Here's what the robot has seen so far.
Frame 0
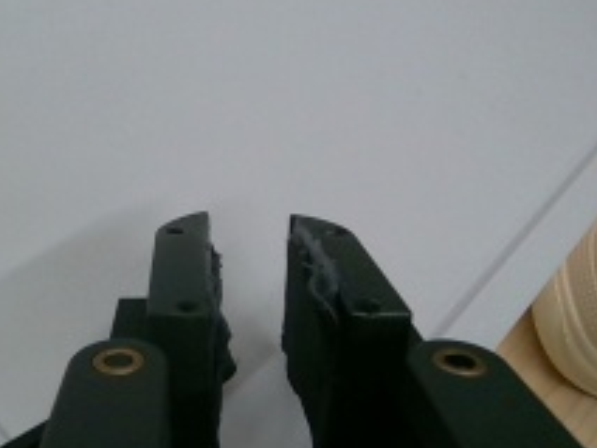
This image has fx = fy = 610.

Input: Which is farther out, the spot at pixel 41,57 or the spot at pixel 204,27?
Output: The spot at pixel 204,27.
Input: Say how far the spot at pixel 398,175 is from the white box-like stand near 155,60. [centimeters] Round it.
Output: 6 cm.
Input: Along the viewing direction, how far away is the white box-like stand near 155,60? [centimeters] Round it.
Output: 13 cm.
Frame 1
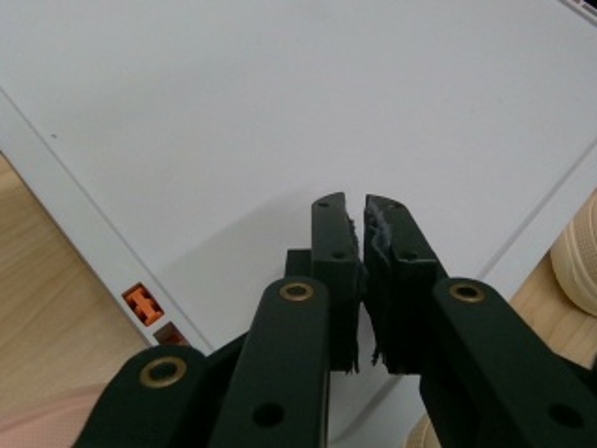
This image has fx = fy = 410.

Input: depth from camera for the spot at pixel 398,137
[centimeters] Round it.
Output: 13 cm.
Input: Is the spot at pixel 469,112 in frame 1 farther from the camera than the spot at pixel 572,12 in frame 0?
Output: No.
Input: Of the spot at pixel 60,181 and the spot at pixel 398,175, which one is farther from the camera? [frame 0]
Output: The spot at pixel 398,175.
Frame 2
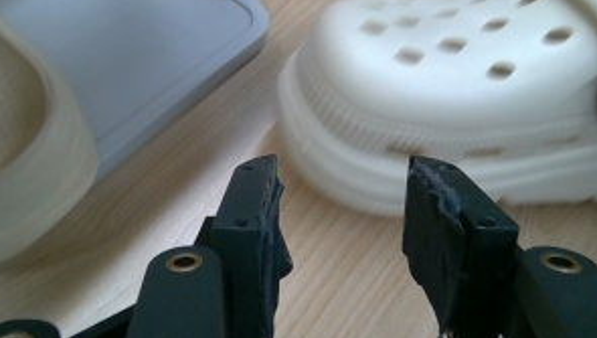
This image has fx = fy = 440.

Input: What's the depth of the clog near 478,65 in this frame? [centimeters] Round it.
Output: 17 cm.
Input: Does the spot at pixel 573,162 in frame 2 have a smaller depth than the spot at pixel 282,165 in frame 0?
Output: No.
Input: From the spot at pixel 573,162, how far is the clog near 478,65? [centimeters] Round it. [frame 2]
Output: 7 cm.
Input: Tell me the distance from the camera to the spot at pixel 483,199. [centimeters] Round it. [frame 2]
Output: 9 cm.
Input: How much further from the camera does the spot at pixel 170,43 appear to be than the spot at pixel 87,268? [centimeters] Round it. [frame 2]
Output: 6 cm.
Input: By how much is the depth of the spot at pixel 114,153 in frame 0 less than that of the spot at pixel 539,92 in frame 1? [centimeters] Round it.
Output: 4 cm.
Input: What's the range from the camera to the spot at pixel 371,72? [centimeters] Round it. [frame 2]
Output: 17 cm.
